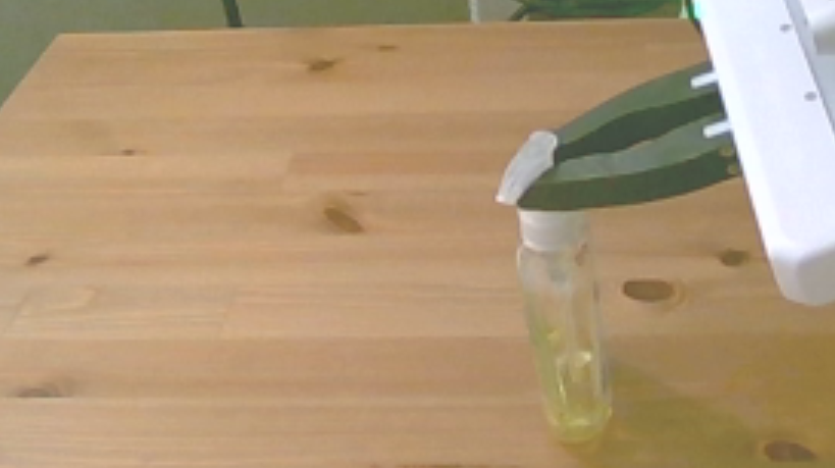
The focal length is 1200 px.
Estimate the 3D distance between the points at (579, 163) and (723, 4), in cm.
10.1
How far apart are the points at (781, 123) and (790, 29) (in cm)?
5.6
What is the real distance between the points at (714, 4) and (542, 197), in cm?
11.9
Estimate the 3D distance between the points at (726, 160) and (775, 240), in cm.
6.1
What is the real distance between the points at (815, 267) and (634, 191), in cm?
10.5
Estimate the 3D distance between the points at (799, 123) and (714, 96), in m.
0.051
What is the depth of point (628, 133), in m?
0.531
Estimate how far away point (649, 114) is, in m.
0.527
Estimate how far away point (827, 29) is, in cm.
51.9
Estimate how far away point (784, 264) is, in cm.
44.9
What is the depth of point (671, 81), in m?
0.537
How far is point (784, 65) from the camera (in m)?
0.509
